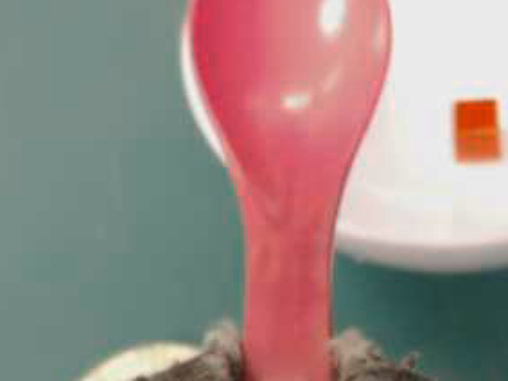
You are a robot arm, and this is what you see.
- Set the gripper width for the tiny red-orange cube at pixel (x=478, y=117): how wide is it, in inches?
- A gripper closing on the tiny red-orange cube at pixel (x=478, y=117) needs an opening of about 0.5 inches.
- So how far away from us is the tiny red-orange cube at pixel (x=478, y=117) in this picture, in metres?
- The z-distance from the camera to the tiny red-orange cube at pixel (x=478, y=117) is 0.371 metres.
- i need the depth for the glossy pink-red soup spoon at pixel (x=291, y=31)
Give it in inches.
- The glossy pink-red soup spoon at pixel (x=291, y=31) lies at roughly 6.9 inches from the camera.
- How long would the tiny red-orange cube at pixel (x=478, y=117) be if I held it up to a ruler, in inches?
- Physically, the tiny red-orange cube at pixel (x=478, y=117) is about 0.8 inches in length.
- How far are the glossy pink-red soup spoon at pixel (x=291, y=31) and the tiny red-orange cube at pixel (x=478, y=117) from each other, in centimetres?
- The real-world distance between the glossy pink-red soup spoon at pixel (x=291, y=31) and the tiny red-orange cube at pixel (x=478, y=117) is approximately 20.7 centimetres.
